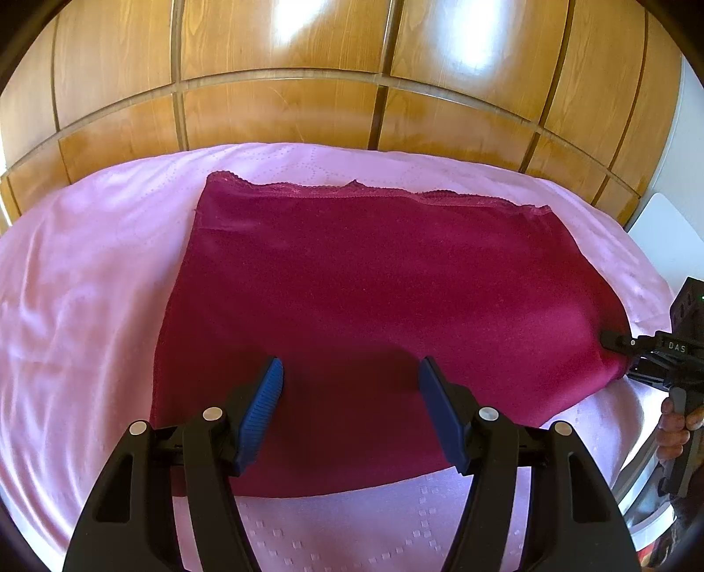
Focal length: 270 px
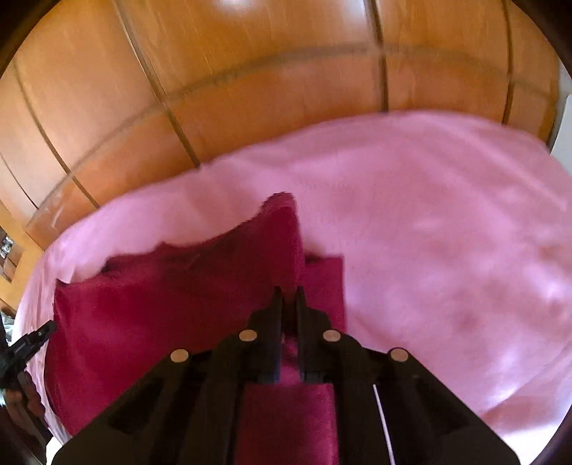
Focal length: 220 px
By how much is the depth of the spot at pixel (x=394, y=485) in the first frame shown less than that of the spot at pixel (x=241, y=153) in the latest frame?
22.4 centimeters
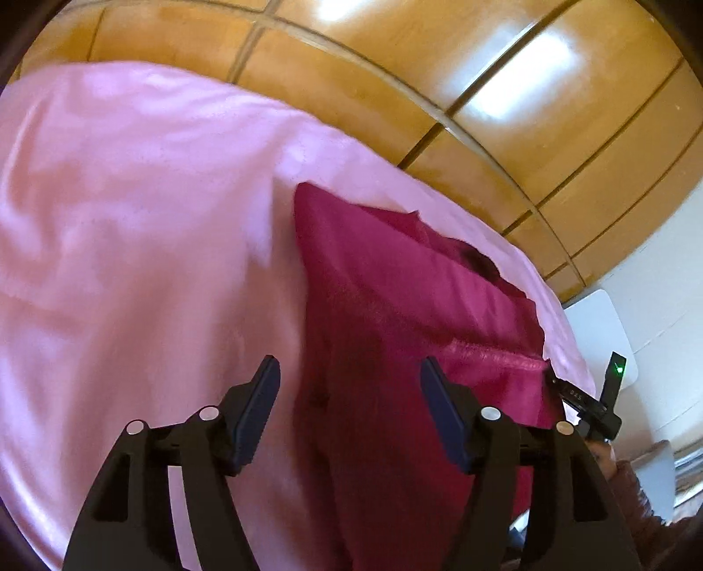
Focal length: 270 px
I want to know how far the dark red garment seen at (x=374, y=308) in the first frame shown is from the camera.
roughly 15.8 centimeters
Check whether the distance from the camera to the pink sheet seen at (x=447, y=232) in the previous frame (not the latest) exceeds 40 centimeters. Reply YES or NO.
NO
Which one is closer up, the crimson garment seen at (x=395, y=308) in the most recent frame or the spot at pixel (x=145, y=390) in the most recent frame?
the spot at pixel (x=145, y=390) in the most recent frame
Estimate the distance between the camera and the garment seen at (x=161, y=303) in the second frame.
roughly 15.8 centimeters
